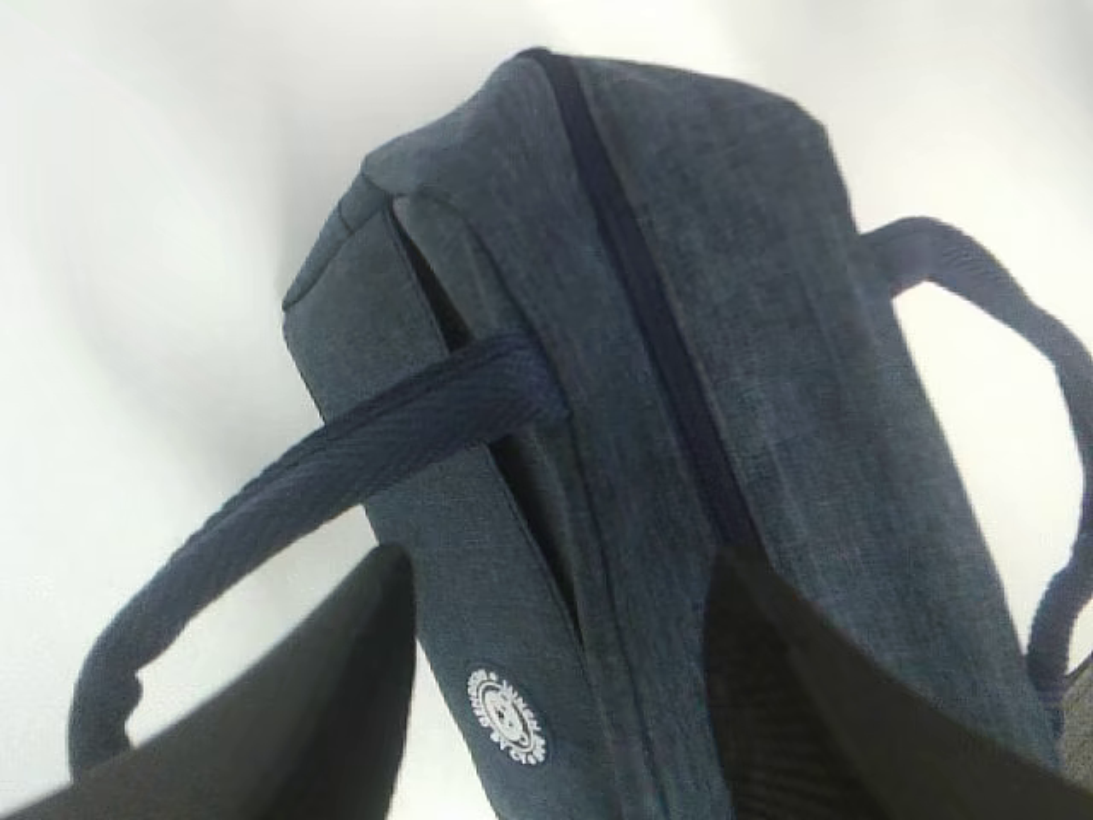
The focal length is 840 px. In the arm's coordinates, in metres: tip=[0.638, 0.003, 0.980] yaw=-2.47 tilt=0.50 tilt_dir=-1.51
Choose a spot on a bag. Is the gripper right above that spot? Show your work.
Bag: pixel (695, 562)
Going straight down, the gripper lands at: (386, 489)
Offset right in the picture ≈ 0.043 m
Offset up in the picture ≈ 0.001 m
Picture right, in the arm's axes = (cos(yaw), sin(yaw)) = (cos(-2.47), sin(-2.47)) = (-0.783, -0.622)
Picture up, in the arm's axes = (-sin(yaw), cos(yaw)) = (0.622, -0.783)
Move = offset right × picture right + offset up × picture up = 0.043 × (-0.783, -0.622) + 0.001 × (0.622, -0.783) = (-0.033, -0.028) m
Goal = tip + move = (0.638, 0.003) + (-0.033, -0.028) = (0.605, -0.025) m
Distance to move = √((-0.033)² + (-0.028)²) = 0.043 m
Lined up (within 0.02 m)? 0.043 ≥ 0.02, so no
